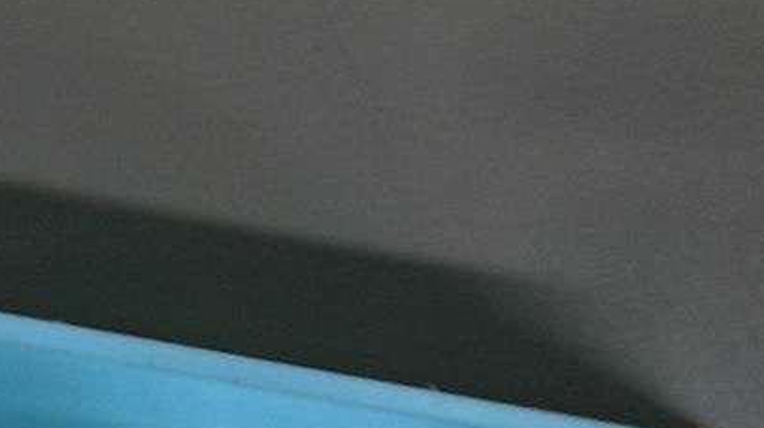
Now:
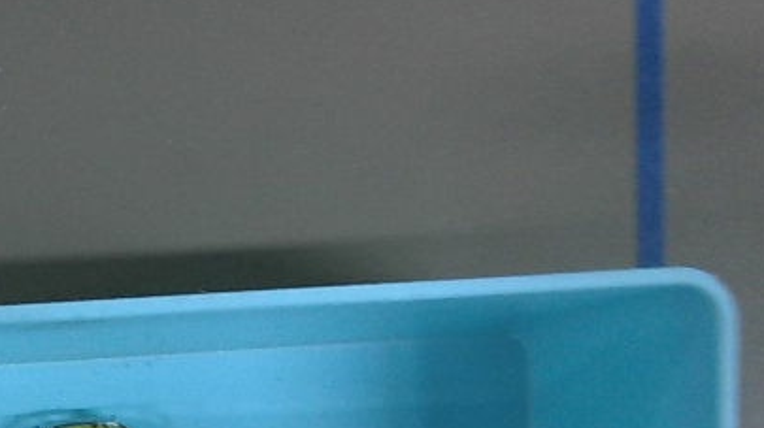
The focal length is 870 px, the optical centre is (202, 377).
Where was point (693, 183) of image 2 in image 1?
out of view
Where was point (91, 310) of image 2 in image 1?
moved
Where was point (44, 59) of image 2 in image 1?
out of view
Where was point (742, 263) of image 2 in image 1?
out of view
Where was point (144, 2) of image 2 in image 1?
out of view
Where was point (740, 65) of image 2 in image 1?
out of view
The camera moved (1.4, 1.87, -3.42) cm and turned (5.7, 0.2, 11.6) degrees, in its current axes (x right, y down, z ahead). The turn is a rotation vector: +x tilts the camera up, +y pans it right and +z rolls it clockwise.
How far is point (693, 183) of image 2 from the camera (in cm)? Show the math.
Same point in image 1: out of view, so can't triangulate
Depth ≈ 29.8 cm
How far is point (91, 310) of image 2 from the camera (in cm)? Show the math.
Same point in image 1: it moved, so can't triangulate
Depth ≈ 21.3 cm
